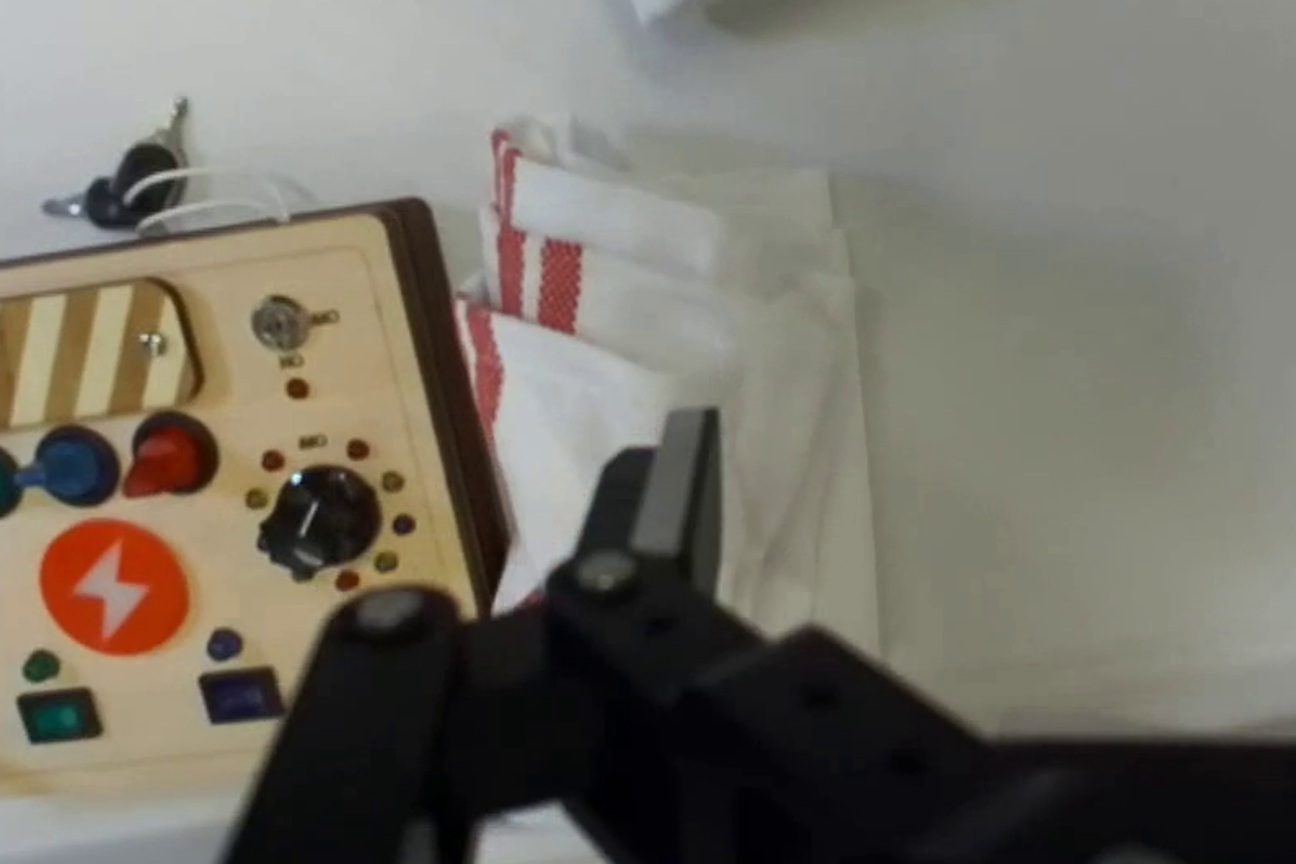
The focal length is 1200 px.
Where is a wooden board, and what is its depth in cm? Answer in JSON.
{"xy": [352, 263], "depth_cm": 29.6}
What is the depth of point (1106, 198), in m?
0.306
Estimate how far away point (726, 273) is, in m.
0.264
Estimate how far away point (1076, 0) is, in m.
0.295
